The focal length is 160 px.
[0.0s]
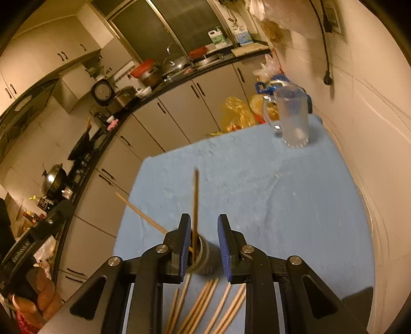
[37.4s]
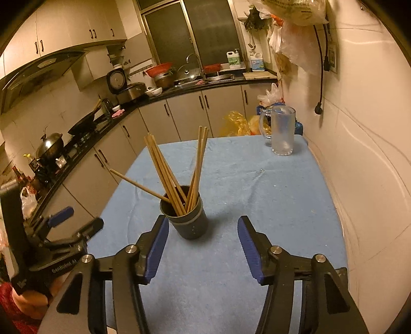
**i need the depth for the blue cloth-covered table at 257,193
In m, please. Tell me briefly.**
Roughly 0.389 meters from the viewpoint.

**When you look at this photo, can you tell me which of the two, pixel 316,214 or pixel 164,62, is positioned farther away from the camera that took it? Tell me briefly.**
Pixel 164,62, I'd say.

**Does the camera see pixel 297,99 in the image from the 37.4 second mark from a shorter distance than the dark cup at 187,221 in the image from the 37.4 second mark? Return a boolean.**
False

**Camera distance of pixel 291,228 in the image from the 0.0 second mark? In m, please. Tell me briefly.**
About 0.262 meters.

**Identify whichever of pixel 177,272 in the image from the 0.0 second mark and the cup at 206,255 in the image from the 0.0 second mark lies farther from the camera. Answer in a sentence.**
The cup at 206,255 in the image from the 0.0 second mark is farther.

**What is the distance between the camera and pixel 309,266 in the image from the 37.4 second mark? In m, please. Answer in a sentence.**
That's 0.063 meters.

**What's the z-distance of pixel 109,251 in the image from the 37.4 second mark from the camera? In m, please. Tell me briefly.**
Close to 0.342 meters.

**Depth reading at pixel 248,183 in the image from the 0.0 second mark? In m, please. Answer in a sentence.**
Pixel 248,183 in the image from the 0.0 second mark sits about 0.371 meters away.

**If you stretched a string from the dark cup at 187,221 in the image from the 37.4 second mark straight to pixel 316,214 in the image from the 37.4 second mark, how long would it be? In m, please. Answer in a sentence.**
That's roughly 0.299 meters.

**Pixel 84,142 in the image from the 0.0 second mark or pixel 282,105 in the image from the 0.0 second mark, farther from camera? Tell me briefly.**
Probably pixel 84,142 in the image from the 0.0 second mark.

